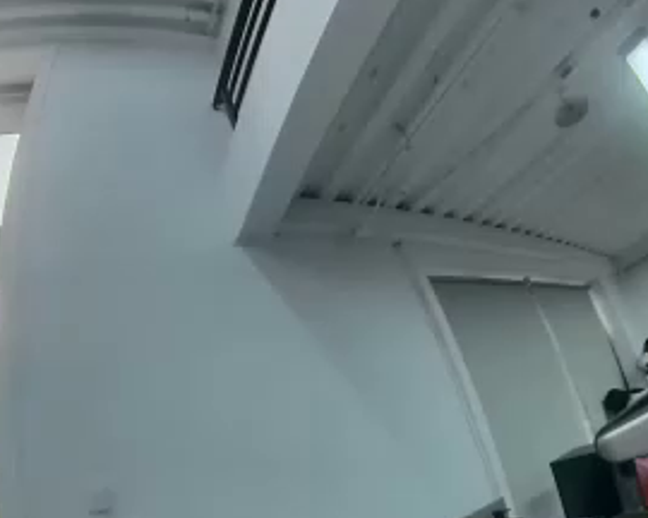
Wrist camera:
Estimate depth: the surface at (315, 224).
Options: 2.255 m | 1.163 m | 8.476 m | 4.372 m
2.255 m
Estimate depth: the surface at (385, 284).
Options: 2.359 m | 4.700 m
2.359 m
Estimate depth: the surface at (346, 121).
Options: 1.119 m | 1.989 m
1.989 m
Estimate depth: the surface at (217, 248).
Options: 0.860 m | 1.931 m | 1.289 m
1.931 m
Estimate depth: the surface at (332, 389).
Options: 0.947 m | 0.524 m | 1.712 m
1.712 m
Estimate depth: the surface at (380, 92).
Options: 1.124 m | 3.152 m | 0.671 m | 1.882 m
1.882 m
